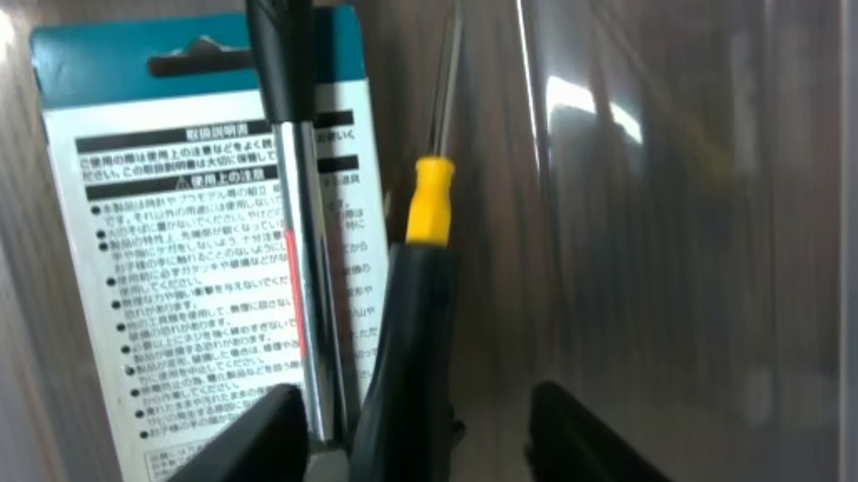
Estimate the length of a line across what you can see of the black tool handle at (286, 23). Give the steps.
Real size: about 1.4 cm
Edges: (248, 27), (312, 22)
Size in the image = sqrt((312 - 248)^2 + (27 - 22)^2) = 64 px
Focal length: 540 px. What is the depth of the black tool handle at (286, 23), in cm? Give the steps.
Distance from the camera = focal length * real size / size in the image = 540 * 1.4 / 64 = 11.8 cm
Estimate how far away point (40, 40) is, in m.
0.118
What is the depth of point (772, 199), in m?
0.194
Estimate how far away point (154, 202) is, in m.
0.129
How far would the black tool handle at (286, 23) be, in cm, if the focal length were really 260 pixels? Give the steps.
Distance from the camera = focal length * real size / size in the image = 260 * 1.4 / 64 = 5.7 cm
